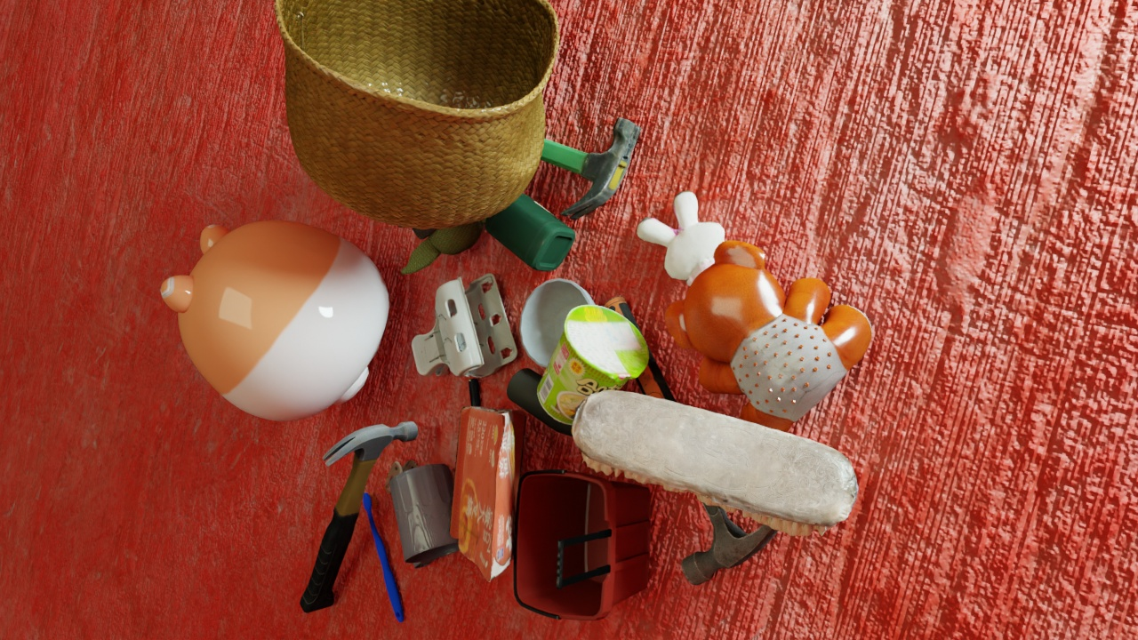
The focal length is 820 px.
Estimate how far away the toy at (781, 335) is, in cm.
80.0
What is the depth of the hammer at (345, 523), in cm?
109.0
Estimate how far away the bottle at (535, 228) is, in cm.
99.9
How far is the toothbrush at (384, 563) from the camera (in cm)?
112.2
